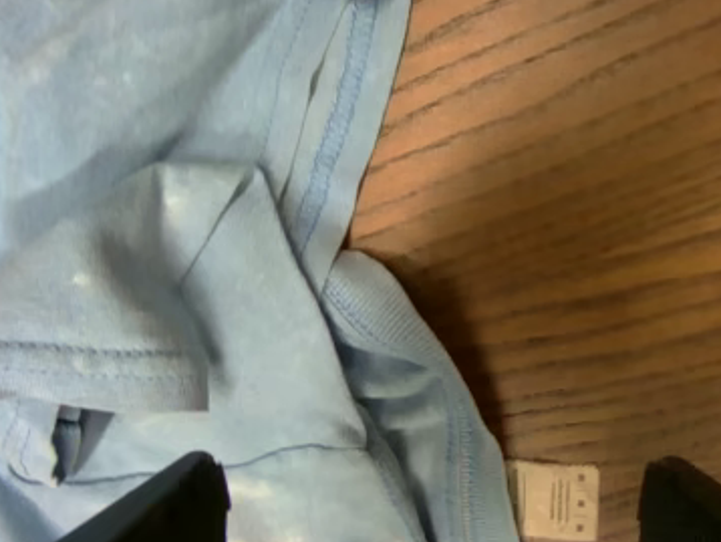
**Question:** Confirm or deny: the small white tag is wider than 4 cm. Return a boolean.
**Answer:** False

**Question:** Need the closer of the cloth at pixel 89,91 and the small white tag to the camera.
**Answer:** The cloth is closer.

